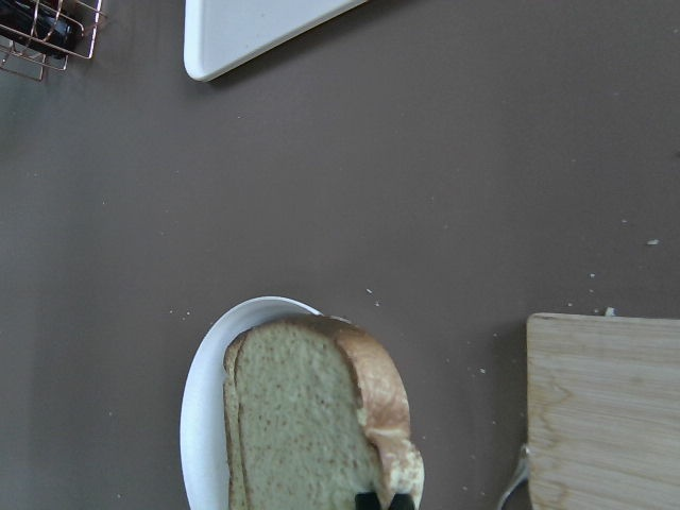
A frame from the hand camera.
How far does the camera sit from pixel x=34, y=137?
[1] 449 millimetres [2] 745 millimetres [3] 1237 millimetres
2
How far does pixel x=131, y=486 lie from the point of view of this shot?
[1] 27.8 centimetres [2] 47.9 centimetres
2
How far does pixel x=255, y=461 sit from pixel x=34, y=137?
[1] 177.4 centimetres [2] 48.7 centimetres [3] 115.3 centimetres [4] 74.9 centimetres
4
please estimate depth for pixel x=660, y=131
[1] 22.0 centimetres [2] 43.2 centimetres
1
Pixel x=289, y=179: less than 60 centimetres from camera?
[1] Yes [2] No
1
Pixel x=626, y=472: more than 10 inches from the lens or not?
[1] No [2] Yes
1
